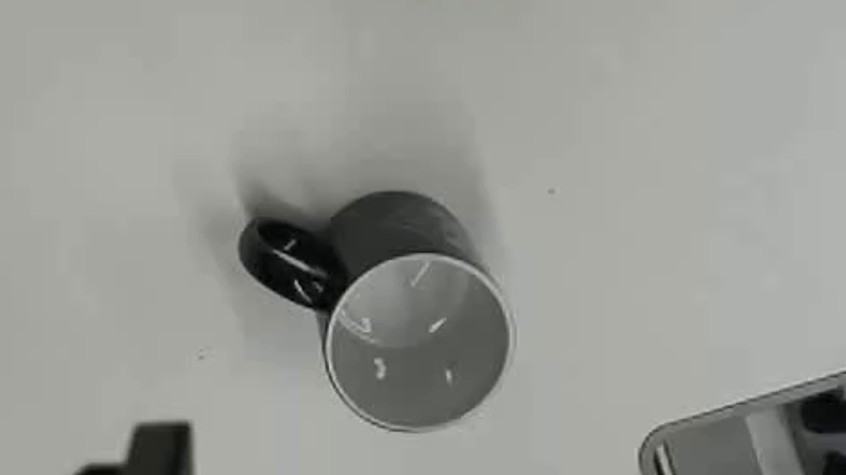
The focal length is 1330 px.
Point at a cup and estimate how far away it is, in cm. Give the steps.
Pixel: (434, 360)
Edge pixels: (332, 218), (473, 409)
Apparent size = √((473 − 332)² + (409 − 218)²) = 237 px
True size ≈ 11.4 cm
Depth = focal length × true size / apparent size = 1330 × 11.4 / 237 = 64.0 cm
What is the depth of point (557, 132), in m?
0.635
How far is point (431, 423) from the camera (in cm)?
61.4
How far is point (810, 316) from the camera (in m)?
0.673
